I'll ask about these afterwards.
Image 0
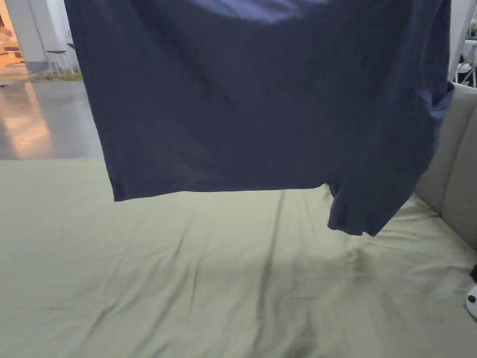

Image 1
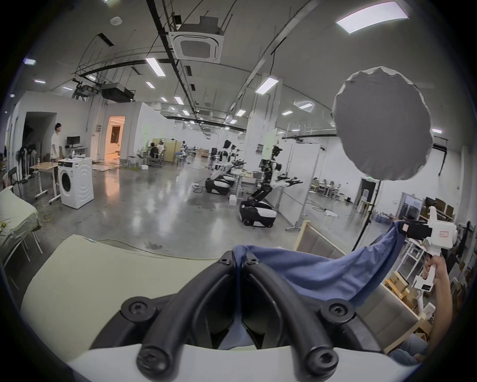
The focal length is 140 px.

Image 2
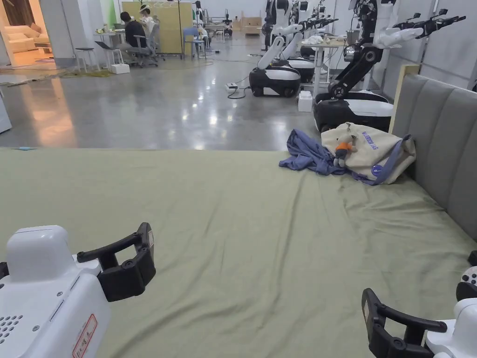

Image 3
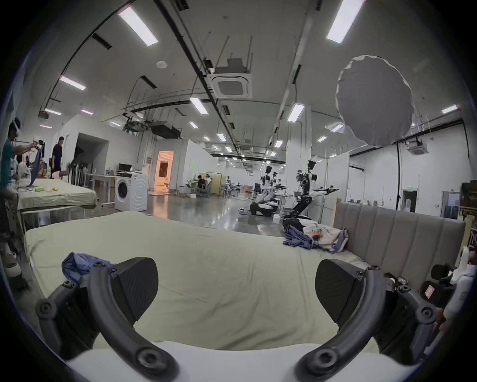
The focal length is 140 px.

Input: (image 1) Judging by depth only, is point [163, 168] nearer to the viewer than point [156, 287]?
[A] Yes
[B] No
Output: B
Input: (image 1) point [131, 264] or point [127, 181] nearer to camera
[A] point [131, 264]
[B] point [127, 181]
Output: A
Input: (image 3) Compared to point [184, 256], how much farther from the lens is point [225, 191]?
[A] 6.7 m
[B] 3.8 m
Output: A
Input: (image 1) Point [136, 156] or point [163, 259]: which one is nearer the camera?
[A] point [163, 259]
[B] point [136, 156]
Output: A
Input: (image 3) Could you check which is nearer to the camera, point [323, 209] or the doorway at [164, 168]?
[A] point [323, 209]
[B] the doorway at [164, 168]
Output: A
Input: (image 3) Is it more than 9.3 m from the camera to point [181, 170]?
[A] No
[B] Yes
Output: A
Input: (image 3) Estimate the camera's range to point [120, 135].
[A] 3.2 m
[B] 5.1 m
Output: B
